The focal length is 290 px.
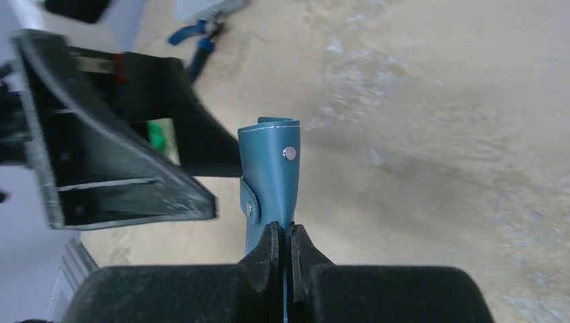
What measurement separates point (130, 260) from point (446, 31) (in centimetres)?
56.8

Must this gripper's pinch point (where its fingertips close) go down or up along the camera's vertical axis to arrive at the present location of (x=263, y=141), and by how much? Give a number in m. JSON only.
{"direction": "up", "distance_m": 0.037}

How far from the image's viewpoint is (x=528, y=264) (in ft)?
0.635

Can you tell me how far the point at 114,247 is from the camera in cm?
55.2

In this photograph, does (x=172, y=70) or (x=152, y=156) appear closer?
(x=152, y=156)

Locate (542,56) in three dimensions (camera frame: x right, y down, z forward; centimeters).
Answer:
(18.0, -7.8, 20.6)

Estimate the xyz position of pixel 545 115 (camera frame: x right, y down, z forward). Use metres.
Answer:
(0.177, -0.035, 0.200)

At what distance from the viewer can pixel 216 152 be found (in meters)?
0.239

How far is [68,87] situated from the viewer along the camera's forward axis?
13.8 cm

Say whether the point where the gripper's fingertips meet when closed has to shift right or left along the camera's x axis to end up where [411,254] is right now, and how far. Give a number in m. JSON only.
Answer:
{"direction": "right", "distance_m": 0.101}

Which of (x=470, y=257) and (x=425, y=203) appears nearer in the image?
(x=470, y=257)

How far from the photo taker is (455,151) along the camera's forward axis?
23.0 centimetres

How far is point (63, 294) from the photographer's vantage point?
0.659 meters

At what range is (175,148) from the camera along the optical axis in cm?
24.3

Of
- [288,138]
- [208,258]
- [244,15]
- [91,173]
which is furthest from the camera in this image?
[244,15]

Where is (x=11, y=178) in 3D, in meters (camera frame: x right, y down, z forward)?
(-0.557, 0.026, 0.575)

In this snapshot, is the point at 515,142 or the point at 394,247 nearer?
the point at 515,142

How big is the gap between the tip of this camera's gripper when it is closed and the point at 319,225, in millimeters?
153

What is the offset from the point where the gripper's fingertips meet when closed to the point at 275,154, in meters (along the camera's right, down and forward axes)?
(-0.005, -0.031, -0.014)

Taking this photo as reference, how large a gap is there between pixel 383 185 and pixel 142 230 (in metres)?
0.421

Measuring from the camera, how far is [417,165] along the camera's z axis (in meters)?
0.246

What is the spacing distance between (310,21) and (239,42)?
12.1 centimetres

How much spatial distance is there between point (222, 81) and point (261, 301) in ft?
1.364

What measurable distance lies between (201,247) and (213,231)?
0.033 meters

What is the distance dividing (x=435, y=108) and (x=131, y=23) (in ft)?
2.227

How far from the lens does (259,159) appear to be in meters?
0.143

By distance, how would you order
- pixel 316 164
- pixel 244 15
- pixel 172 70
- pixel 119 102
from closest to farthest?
pixel 119 102, pixel 172 70, pixel 316 164, pixel 244 15
